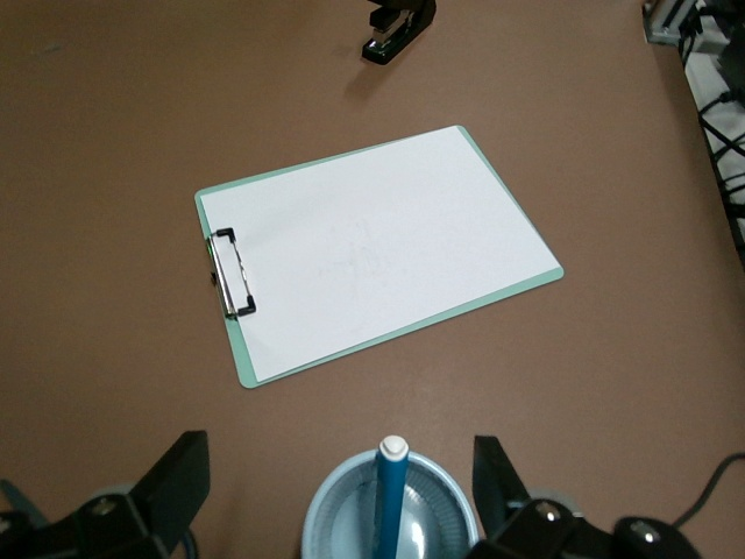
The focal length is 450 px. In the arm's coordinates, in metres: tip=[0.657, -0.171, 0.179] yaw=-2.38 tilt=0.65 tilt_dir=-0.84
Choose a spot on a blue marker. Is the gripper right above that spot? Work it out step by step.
Blue marker: pixel (390, 495)
Where the gripper would land: (352, 480)
Offset right in the picture: about 0.021 m
Offset up in the picture: about -0.009 m
Picture right, in the arm's axes = (cos(yaw), sin(yaw)) = (cos(-2.38), sin(-2.38)) = (-0.724, -0.690)
Picture up, in the arm's axes = (-sin(yaw), cos(yaw)) = (0.690, -0.724)
Move = offset right * picture right + offset up * picture up = 0.021 * (-0.724, -0.690) + (-0.009) * (0.690, -0.724) = (-0.021, -0.008) m
New position = tip + move = (0.657, -0.171) + (-0.021, -0.008) = (0.636, -0.179) m
Length of the move = sqrt((-0.021)^2 + (-0.008)^2) = 0.022 m
Lined up (within 0.02 m)? 0.022 >= 0.02, so no
